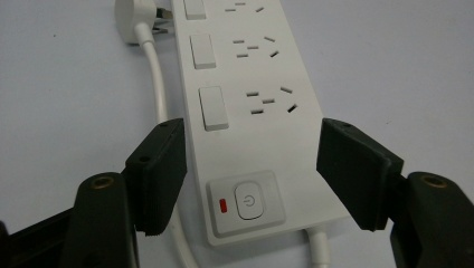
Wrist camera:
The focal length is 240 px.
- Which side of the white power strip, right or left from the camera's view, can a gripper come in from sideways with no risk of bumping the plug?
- Right.
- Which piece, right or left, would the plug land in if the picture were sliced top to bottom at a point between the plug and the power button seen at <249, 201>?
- Left.
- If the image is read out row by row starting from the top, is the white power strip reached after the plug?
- Yes.
